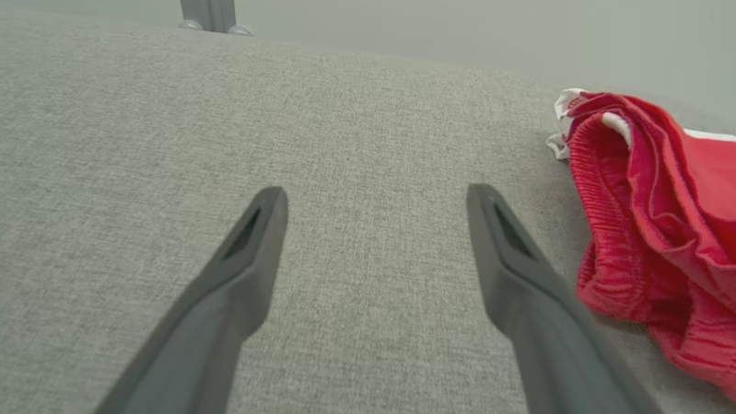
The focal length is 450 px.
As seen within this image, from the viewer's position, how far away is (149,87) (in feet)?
0.82

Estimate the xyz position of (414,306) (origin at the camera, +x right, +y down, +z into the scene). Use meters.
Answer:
(0.017, 0.036, 0.171)

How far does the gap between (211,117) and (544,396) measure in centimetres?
21.2

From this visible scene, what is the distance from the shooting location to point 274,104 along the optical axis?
25.4 centimetres

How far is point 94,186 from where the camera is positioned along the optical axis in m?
0.19

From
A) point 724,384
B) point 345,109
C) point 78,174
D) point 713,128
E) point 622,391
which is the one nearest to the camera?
point 622,391

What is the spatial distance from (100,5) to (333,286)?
2.127 ft

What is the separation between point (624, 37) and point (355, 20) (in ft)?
1.17

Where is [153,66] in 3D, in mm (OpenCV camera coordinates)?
(-133, -87, 270)

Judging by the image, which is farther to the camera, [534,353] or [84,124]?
[84,124]

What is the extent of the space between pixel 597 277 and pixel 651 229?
0.084 ft

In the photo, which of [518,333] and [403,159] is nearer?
[518,333]

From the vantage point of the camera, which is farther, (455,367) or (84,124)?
(84,124)

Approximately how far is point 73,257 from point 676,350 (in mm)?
210

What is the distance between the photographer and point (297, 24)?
60.2cm

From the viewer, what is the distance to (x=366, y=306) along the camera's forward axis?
0.17 metres

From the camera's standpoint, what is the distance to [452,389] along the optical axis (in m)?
0.15

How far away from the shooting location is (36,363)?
0.14m

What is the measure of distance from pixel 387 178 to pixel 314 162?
3.6 cm

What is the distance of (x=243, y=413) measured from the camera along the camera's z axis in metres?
0.14

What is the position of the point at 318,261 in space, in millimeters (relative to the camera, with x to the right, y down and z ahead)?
(-19, 21, 179)

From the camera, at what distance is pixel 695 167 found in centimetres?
15.4

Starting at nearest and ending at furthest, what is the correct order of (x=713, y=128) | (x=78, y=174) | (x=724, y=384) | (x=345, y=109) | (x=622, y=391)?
1. (x=622, y=391)
2. (x=724, y=384)
3. (x=78, y=174)
4. (x=345, y=109)
5. (x=713, y=128)
